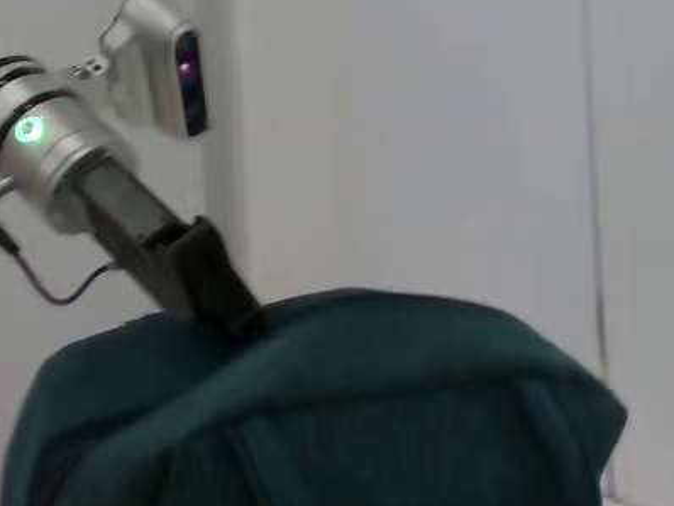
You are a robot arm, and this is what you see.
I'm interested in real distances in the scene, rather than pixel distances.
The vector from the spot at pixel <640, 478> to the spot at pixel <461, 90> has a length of 34.4 cm.
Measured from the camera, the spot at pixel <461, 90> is 89.4 cm away.
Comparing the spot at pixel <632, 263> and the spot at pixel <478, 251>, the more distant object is the spot at pixel <478, 251>.
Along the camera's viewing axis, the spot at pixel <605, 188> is 77.1 cm out.
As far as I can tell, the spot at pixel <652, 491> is 78.9 cm from the camera.
